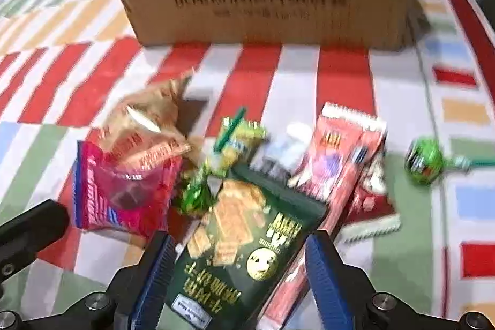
The way the green lollipop at x=426, y=161 must go, vertically in the frame, to land at the green cracker bag at x=246, y=247 is down.
Since the green lollipop at x=426, y=161 won't move, the red packets at x=337, y=161 must go to the right in the image to meet it.
In this picture, the green lollipop at x=426, y=161 is positioned, with respect to the green cracker bag at x=246, y=247, to the right.
In image terms, the vertical direction the red packets at x=337, y=161 must move to reach the green cracker bag at x=246, y=247 is down.
